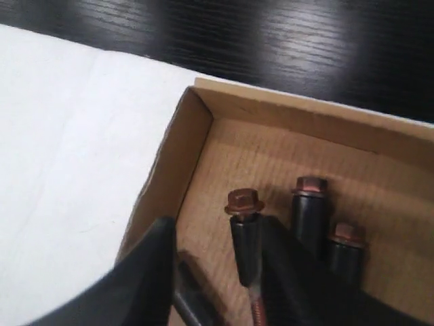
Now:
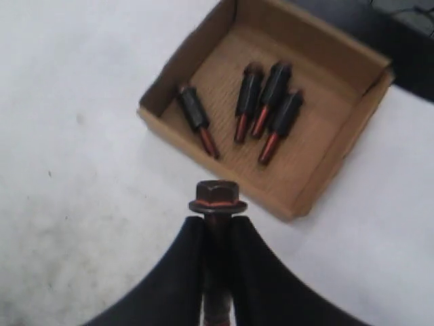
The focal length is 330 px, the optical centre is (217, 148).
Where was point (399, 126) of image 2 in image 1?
out of view
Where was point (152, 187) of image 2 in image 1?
out of view
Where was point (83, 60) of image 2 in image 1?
[36, 236]
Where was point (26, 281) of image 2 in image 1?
out of view
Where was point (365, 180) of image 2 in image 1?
out of view
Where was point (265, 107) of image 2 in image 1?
hidden
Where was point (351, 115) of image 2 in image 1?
out of view
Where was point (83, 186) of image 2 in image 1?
out of view
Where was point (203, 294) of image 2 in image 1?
on the gripper
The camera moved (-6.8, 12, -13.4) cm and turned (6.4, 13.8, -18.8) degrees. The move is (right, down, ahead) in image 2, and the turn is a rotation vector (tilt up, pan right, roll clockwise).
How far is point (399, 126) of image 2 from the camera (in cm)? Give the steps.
Same point in image 1: out of view, so can't triangulate
Depth by eye ≈ 30.8 cm
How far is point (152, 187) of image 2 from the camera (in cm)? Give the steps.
Same point in image 1: out of view, so can't triangulate
Depth by eye ≈ 29.0 cm
